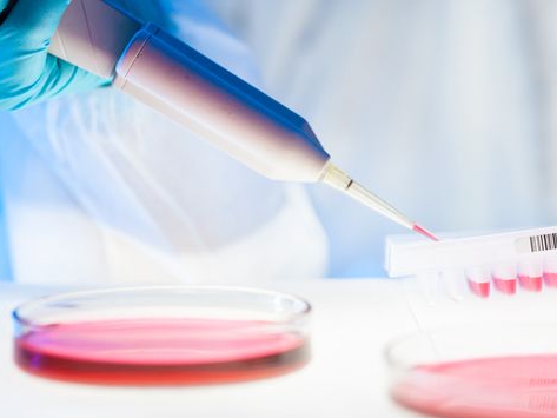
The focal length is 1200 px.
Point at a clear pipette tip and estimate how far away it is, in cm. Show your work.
Pixel: (369, 198)
Endpoints: (323, 171), (437, 240)
Apparent size = sqrt((437 - 323)^2 + (240 - 171)^2) = 133 px
Physical size ≈ 4.5 cm
Distance from the camera = focal length * physical size / apparent size = 1200 * 4.5 / 133 = 40.6 cm
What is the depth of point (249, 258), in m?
0.58
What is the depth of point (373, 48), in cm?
56.1
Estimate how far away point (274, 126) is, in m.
0.39
